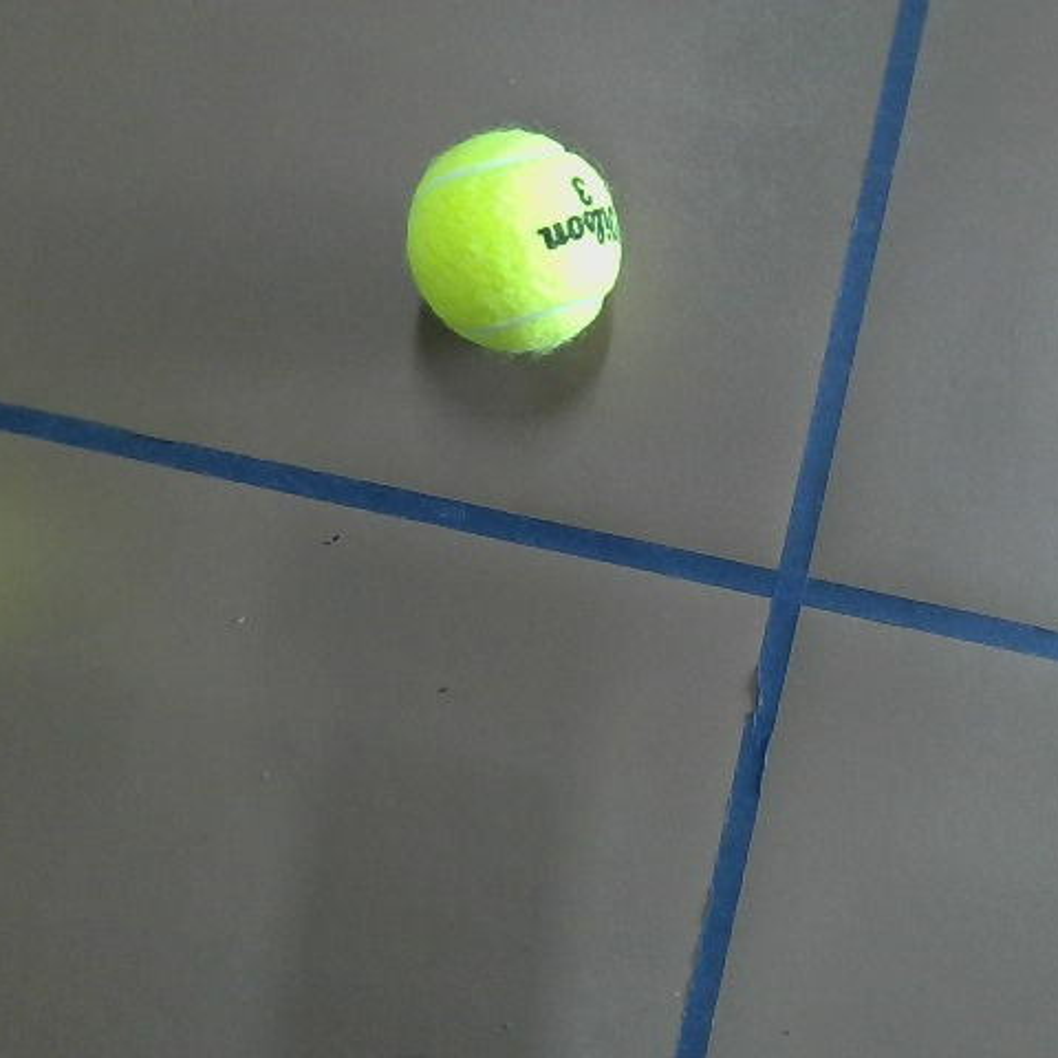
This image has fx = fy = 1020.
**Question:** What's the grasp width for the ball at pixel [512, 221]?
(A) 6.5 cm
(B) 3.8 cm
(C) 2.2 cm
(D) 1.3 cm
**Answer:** (A)

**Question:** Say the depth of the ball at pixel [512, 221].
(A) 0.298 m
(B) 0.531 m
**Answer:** (A)

